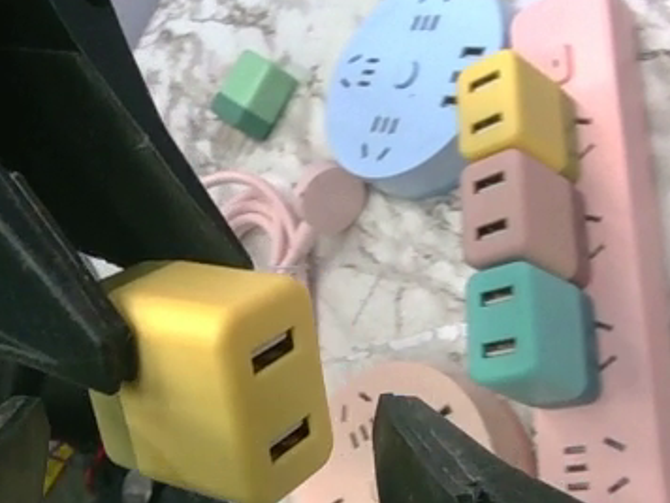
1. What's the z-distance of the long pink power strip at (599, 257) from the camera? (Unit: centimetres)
30.7 cm
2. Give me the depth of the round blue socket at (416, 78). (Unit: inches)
15.8 in
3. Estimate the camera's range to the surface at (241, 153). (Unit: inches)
21.3 in
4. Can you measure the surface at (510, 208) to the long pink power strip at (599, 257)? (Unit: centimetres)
4.6 cm
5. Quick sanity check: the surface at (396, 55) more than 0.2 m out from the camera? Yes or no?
yes
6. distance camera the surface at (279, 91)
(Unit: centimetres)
51.3 cm
